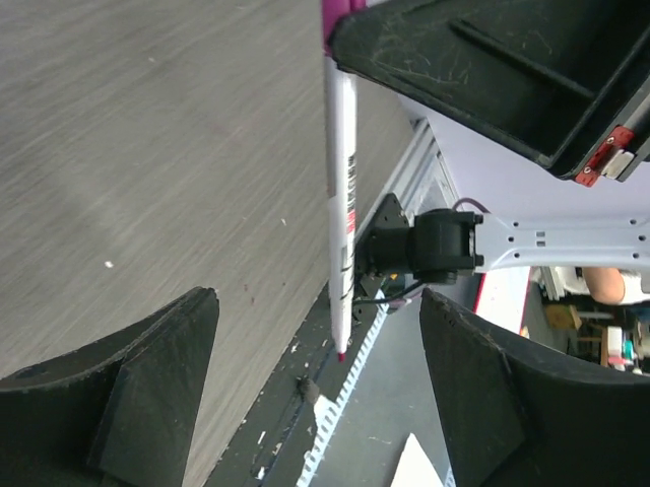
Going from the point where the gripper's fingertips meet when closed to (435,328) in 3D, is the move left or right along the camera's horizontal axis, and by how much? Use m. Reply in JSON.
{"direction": "right", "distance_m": 0.038}

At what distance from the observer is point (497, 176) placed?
741 mm

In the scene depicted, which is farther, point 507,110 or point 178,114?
point 178,114

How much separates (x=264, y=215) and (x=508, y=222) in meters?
0.264

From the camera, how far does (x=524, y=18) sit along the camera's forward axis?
0.379ft

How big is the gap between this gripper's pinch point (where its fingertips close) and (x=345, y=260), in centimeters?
2.1

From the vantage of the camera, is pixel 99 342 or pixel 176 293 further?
pixel 176 293

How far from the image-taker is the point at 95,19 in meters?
0.295

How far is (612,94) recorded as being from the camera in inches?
4.53

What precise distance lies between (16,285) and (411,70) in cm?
26.7

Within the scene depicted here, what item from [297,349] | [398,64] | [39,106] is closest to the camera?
[398,64]

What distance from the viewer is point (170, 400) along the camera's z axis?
100 millimetres

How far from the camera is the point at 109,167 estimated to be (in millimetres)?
297

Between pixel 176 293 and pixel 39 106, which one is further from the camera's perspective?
pixel 176 293

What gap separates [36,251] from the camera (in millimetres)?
258

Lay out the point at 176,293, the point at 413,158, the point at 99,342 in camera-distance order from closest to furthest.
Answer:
the point at 99,342 < the point at 176,293 < the point at 413,158

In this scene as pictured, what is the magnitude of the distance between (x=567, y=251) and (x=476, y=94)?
0.357m

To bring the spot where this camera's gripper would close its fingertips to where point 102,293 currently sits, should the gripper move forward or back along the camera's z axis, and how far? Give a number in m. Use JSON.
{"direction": "forward", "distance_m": 0.138}

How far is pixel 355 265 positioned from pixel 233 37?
0.296 meters

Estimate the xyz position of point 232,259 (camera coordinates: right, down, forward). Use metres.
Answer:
(-0.089, 0.013, 0.379)

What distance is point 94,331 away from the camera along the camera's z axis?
28.2 centimetres

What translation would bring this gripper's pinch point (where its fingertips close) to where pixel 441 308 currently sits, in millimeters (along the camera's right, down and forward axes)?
(38, 1, -30)

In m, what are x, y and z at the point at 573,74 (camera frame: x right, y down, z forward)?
(0.078, -0.054, 0.124)

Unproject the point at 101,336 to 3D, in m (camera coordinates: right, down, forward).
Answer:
(-0.162, 0.065, 0.285)

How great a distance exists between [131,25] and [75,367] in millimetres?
332

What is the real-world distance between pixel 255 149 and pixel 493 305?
0.664m

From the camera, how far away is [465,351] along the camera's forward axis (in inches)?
3.91
